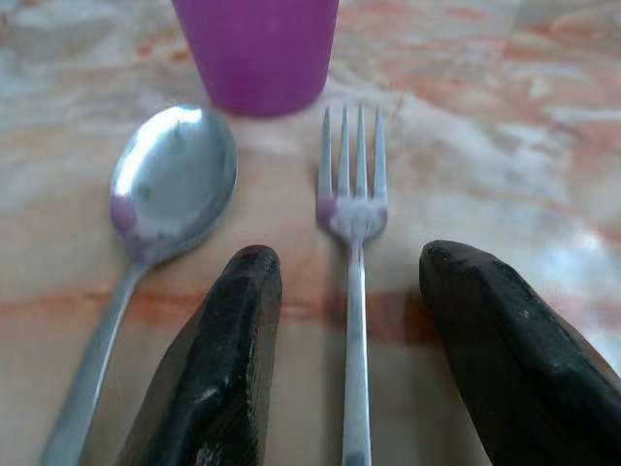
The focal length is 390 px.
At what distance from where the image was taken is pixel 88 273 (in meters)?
0.111

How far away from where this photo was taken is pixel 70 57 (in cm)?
20.6

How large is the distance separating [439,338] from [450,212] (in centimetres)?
4.5

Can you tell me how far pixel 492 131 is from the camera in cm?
15.2

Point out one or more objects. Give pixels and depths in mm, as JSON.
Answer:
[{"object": "spoon", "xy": [160, 209], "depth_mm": 112}, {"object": "metal fork", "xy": [353, 252], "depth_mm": 110}]

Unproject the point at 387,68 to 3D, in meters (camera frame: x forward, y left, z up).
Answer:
(0.189, -0.039, 0.077)

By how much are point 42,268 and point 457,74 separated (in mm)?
185

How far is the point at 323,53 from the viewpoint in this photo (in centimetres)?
14.3

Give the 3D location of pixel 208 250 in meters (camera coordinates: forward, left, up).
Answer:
(0.115, 0.029, -0.007)

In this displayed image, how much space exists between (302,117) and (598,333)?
0.396 feet

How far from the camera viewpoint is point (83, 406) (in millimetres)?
84

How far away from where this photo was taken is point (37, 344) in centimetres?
9.7

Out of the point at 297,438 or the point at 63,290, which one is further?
the point at 63,290

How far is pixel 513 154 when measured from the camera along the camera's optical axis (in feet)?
0.465

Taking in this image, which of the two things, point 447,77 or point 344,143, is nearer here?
point 344,143

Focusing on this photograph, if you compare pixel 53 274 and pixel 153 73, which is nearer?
pixel 53 274

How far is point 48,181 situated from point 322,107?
10.8cm

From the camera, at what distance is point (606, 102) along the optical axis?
165mm
